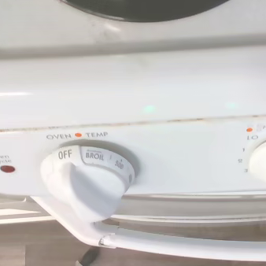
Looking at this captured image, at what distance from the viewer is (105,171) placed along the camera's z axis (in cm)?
29.0

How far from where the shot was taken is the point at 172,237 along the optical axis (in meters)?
0.395

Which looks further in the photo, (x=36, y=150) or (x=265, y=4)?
(x=36, y=150)

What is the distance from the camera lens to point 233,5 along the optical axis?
0.272m

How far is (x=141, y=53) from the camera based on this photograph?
26.3 cm

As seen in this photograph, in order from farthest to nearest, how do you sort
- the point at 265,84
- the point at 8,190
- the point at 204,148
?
the point at 8,190 → the point at 204,148 → the point at 265,84

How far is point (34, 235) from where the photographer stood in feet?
3.943

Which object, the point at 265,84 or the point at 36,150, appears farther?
the point at 36,150

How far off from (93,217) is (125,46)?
0.109 meters

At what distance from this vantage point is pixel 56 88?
0.265 m

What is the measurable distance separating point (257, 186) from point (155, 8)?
150 millimetres

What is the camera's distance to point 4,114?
0.913 feet

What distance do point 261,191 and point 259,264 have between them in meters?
0.852

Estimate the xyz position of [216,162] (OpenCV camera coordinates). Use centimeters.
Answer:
(5.6, 2.0, 31.4)

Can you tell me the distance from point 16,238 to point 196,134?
3.310 ft

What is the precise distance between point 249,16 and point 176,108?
0.223 ft

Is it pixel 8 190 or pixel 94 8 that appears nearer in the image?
pixel 94 8

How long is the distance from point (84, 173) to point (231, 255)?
161mm

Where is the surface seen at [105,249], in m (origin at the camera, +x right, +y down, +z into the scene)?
(-0.067, 0.288, 1.167)

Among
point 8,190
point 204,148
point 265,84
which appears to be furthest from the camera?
point 8,190

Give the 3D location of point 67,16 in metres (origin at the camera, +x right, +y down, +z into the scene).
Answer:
(-0.038, -0.068, 0.282)

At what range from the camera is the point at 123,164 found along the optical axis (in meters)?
0.297

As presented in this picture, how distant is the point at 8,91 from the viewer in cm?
26.7
